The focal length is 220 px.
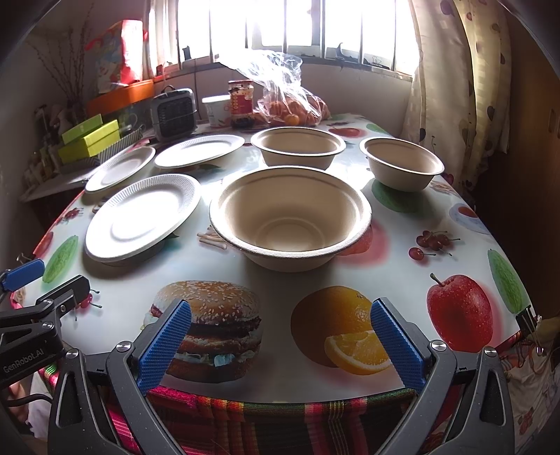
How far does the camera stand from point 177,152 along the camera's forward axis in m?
0.382

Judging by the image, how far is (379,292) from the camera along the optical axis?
158 mm

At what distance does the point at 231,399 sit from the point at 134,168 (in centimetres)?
43.4

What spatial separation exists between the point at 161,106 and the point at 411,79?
88.1 centimetres

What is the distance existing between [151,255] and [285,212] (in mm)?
148

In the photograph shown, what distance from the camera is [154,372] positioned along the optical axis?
6.2cm

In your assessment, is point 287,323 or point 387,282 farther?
point 387,282

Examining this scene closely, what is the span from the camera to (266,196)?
0.716ft

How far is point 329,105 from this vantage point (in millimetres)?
677

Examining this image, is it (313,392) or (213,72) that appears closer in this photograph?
(313,392)

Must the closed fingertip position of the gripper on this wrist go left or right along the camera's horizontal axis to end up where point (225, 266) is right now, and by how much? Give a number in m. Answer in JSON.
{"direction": "left", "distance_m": 0.048}

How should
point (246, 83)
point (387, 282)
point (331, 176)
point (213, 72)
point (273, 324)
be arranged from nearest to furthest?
point (273, 324) < point (387, 282) < point (331, 176) < point (246, 83) < point (213, 72)

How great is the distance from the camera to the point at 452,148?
42.3cm

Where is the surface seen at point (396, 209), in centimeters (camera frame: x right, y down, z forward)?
(14.6, -3.5, 24.0)

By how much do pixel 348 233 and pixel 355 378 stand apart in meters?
0.114

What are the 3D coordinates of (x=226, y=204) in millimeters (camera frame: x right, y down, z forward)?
(-46, -29, 183)

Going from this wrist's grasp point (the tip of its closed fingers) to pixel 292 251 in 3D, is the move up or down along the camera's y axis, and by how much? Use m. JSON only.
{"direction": "up", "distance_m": 0.024}

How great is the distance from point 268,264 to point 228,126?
53.1 centimetres

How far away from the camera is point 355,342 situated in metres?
0.129

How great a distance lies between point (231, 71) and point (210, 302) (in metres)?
0.831

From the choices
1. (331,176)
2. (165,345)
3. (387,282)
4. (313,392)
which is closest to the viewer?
(165,345)

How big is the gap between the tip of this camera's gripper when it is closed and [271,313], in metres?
0.028

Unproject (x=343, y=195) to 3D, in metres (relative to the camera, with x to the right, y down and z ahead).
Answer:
(0.060, -0.040, 0.196)

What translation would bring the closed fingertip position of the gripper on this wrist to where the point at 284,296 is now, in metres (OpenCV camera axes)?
(0.003, 0.008, 0.030)

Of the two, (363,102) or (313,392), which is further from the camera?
(363,102)

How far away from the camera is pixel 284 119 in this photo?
0.496m

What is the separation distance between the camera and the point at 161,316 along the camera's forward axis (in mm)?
85
